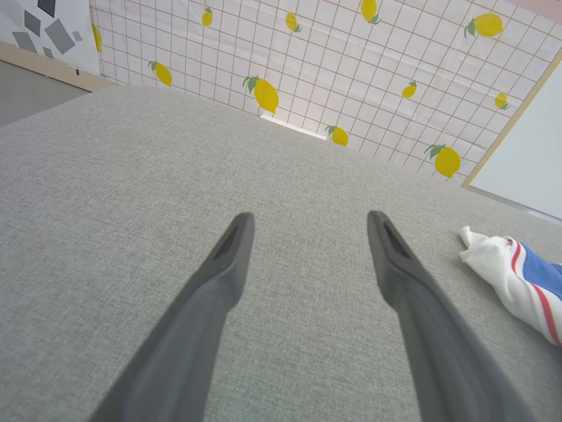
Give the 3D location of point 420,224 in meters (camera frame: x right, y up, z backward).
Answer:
(0.135, -0.013, -0.267)

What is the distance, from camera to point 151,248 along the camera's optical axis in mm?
188

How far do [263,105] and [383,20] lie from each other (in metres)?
0.402

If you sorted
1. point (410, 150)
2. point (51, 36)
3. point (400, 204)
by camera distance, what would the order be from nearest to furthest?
1. point (400, 204)
2. point (410, 150)
3. point (51, 36)

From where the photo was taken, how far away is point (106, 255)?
17.9 cm

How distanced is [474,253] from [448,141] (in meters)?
0.704

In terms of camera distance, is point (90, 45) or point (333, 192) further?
point (90, 45)

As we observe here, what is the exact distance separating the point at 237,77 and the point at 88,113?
24.42 inches

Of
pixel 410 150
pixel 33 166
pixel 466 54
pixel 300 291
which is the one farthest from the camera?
pixel 410 150

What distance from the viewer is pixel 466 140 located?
0.776 m

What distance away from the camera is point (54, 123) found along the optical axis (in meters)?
0.283

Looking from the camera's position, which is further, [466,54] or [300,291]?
[466,54]

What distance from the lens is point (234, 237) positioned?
95 millimetres

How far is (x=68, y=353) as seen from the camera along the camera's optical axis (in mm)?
139

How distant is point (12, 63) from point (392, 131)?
1386 millimetres

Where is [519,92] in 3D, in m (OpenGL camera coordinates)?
(0.620, 0.307, -0.669)

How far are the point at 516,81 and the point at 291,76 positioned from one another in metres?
0.592

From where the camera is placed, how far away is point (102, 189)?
221 millimetres

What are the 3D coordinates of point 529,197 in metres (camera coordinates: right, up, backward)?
(0.951, 0.049, -1.001)

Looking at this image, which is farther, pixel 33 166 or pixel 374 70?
pixel 374 70

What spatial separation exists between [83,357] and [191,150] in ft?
0.629

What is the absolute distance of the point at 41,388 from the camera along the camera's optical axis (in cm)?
12.8

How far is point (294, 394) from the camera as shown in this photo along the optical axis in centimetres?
14.4
